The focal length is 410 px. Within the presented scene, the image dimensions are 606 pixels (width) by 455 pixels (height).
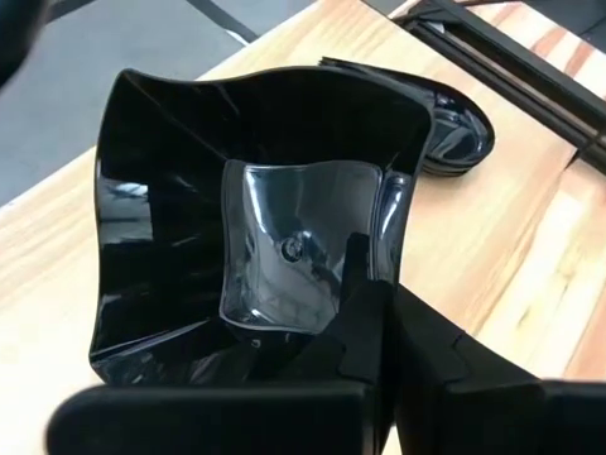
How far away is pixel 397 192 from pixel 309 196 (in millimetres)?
29

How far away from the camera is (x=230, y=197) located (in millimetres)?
144

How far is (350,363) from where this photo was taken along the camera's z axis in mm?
63

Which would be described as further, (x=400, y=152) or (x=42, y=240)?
(x=42, y=240)

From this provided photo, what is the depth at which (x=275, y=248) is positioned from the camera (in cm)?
13.6

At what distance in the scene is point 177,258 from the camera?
0.476 ft

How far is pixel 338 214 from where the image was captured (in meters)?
0.126

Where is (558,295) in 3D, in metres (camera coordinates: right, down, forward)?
(0.231, 0.061, 0.345)

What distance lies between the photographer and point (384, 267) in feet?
0.372

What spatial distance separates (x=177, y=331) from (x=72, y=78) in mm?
1520

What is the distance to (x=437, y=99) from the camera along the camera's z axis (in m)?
0.211

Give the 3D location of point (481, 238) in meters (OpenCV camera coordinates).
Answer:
(0.091, 0.005, 0.201)

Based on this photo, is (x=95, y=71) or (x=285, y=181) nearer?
(x=285, y=181)

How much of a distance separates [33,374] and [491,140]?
22.8cm

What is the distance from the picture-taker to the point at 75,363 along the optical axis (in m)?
0.169

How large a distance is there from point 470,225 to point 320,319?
0.115m

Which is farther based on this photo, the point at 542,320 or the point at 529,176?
the point at 542,320
